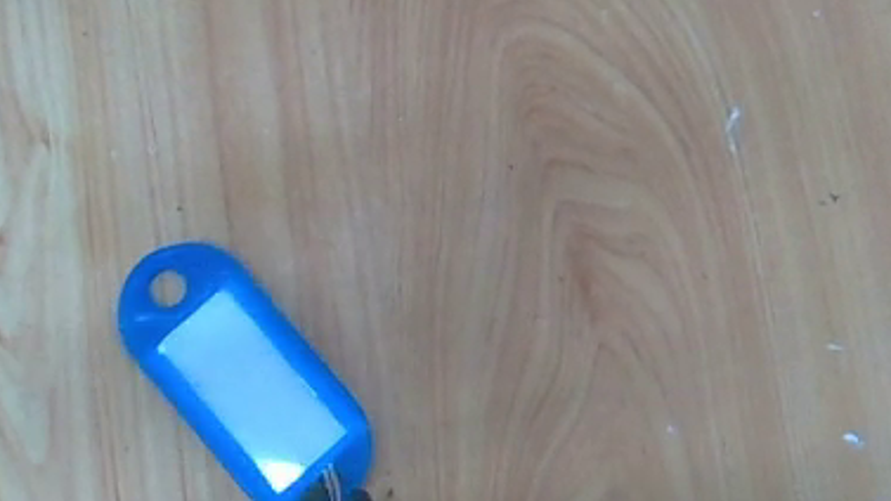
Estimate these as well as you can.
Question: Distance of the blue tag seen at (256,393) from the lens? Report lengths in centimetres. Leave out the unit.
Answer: 15.2

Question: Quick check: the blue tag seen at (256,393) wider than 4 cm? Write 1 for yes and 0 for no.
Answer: 0

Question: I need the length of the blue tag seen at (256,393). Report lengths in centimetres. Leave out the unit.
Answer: 4.3

